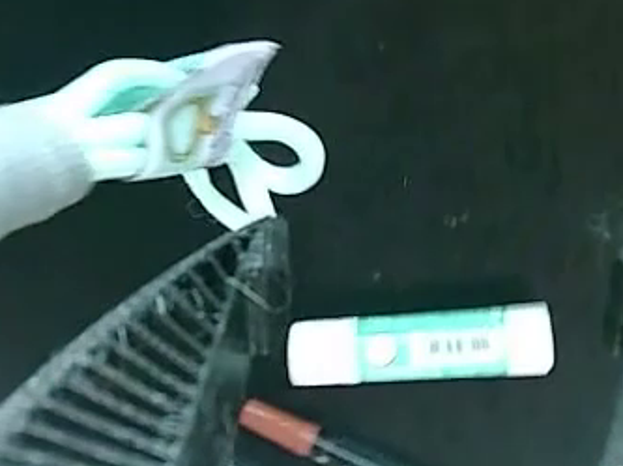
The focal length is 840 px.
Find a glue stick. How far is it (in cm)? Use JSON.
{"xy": [416, 345], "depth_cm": 27.2}
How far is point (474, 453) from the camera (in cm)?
27.5
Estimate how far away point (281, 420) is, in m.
0.282
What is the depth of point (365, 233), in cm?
28.5
